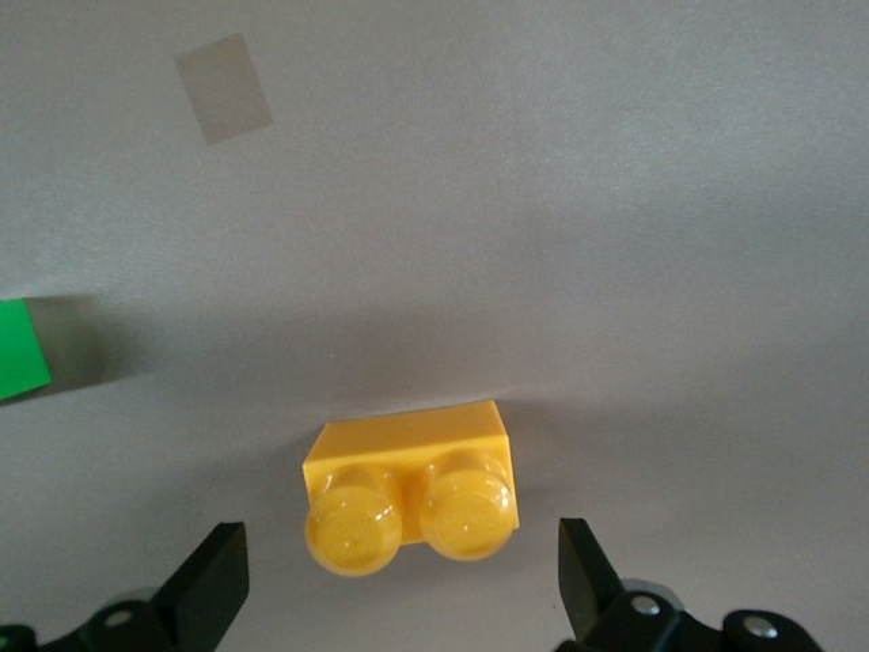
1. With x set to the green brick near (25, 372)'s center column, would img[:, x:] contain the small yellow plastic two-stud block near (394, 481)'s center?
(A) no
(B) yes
B
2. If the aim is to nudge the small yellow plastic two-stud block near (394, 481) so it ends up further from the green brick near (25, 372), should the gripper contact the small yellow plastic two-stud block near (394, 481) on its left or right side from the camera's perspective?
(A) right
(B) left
B
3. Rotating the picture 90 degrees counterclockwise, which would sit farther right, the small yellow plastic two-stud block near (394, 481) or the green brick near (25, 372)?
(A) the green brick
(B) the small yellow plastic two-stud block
B
